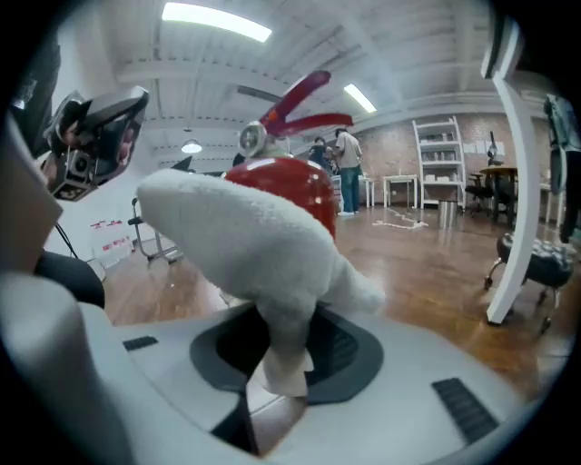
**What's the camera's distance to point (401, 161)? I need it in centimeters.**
About 281.0 cm from the camera.

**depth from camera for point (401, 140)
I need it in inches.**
Approximately 103.8 in.

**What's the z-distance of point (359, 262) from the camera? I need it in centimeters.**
Its depth is about 71.5 cm.

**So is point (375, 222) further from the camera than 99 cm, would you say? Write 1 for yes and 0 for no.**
1

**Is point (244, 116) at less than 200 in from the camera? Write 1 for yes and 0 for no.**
1

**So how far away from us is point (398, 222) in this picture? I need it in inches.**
Roughly 57.5 in from the viewpoint.

